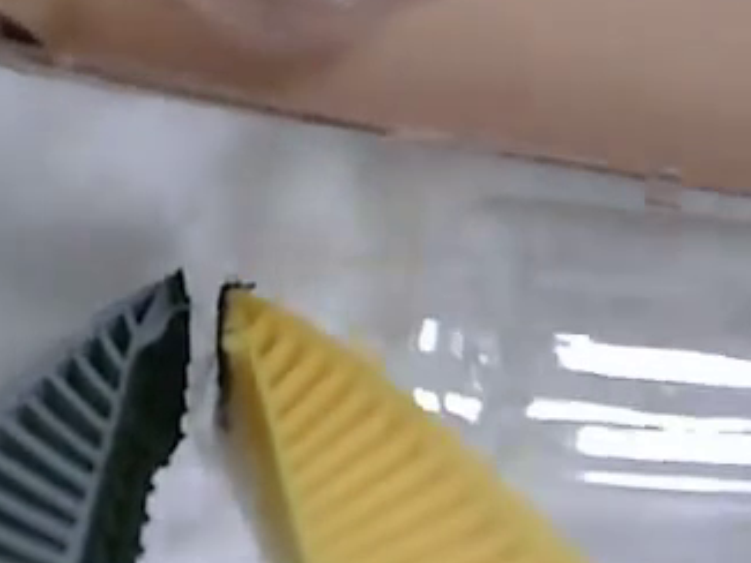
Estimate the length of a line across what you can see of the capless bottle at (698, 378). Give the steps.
True size ≈ 5.1 cm
Endpoints: (686, 556), (710, 215)
Size in pixels = sqrt((710 - 686)^2 + (556 - 215)^2) = 342 px
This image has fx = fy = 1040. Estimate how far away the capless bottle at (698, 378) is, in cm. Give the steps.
Depth = focal length * true size / size in pixels = 1040 * 5.1 / 342 = 15.5 cm
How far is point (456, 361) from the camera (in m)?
0.156
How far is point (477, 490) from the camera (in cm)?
9.7
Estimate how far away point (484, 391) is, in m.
0.156
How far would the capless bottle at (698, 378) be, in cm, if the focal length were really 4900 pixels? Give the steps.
Depth = focal length * true size / size in pixels = 4900 * 5.1 / 342 = 73.1 cm
